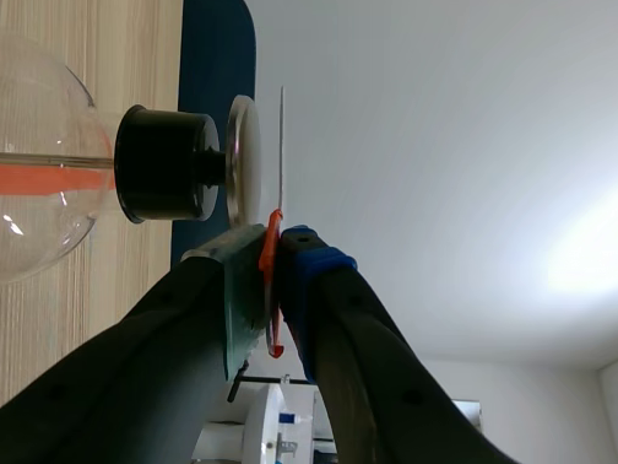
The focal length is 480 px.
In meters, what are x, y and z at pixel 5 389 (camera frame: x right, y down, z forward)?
(-0.177, 0.092, 0.281)

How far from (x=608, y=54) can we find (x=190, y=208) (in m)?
1.196

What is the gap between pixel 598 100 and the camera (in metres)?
1.132

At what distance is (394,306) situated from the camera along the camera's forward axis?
2.085 meters

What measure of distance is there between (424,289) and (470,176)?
2.245 ft

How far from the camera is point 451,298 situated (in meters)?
1.991

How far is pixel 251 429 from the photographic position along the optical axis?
2.125 meters

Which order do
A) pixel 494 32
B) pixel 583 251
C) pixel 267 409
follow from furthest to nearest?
pixel 267 409 > pixel 583 251 > pixel 494 32

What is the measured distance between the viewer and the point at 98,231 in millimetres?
382

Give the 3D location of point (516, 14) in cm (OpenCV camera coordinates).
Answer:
(43.6, -45.7, 98.5)

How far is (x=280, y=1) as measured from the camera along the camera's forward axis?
39.48 inches

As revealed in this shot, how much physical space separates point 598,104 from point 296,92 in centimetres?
74.3

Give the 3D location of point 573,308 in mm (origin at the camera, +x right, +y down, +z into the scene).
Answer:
(1112, 323, 1981)

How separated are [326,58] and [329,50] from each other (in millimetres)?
20

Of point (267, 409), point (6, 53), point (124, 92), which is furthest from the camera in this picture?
point (267, 409)

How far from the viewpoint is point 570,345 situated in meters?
2.295

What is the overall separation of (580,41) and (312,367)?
117.6 centimetres

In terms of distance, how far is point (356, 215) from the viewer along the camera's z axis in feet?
5.138

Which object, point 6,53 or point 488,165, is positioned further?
point 488,165

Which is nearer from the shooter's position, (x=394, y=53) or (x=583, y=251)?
(x=394, y=53)

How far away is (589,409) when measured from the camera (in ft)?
8.016

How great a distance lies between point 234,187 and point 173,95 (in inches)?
17.18
